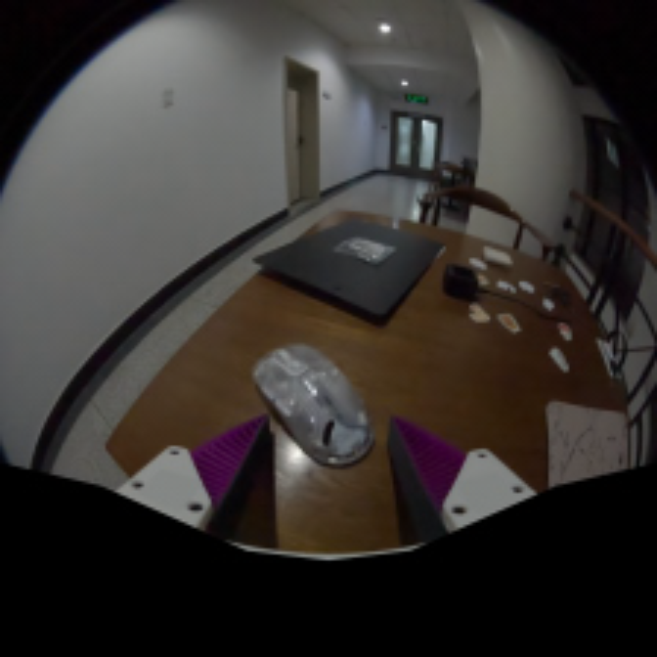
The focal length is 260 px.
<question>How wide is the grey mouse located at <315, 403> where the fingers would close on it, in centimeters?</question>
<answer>roughly 6.0 cm</answer>
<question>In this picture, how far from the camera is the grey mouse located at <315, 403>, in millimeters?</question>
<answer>188 mm, roughly.</answer>
